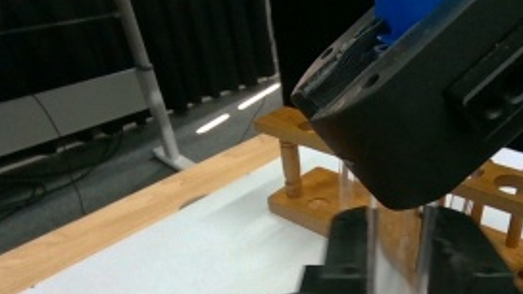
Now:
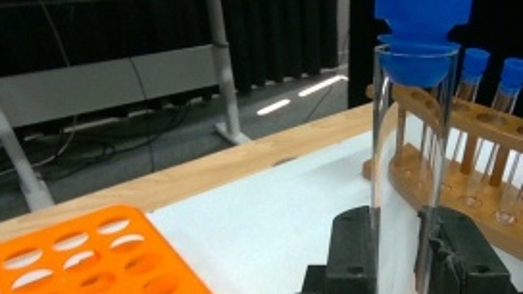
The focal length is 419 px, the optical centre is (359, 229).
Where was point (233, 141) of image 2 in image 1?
[174, 165]
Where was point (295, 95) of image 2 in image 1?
[234, 108]
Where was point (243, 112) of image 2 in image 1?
[180, 133]
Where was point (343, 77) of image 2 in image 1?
[280, 85]
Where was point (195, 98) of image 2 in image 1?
[127, 125]
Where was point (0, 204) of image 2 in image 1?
out of view
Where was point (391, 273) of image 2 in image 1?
moved
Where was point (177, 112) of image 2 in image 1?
[110, 141]
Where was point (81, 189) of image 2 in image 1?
[11, 237]
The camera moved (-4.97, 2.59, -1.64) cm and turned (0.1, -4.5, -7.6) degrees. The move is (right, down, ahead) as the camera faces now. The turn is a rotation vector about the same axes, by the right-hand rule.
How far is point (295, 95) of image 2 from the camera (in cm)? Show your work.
Same point in image 1: (234, 108)
Lens distortion: small
Corrected for the turn = (234, 108) rotated by (-0.1, 4.5, 7.6) degrees = (286, 98)
Disparity in x = 286 - 295 = -9 px, too small to triangulate
Depth by eye ~ 226.5 cm
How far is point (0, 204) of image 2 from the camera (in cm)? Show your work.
Same point in image 1: out of view, so can't triangulate
Depth by eye ~ 138.8 cm
